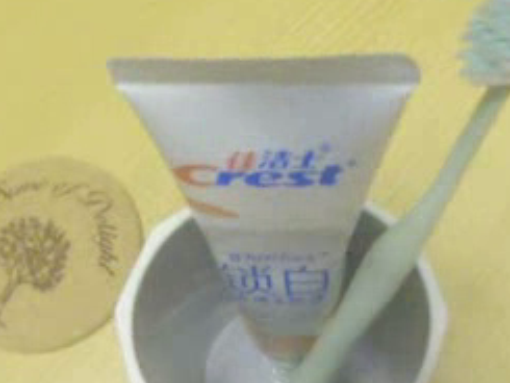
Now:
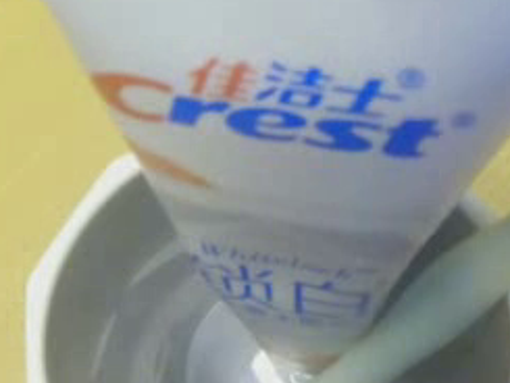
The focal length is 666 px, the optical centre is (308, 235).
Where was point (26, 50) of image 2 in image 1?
out of view
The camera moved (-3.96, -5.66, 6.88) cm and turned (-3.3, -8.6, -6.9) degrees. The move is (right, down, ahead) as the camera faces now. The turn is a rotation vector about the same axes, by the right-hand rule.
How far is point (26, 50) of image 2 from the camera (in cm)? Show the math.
Same point in image 1: out of view, so can't triangulate
Depth: about 29.4 cm
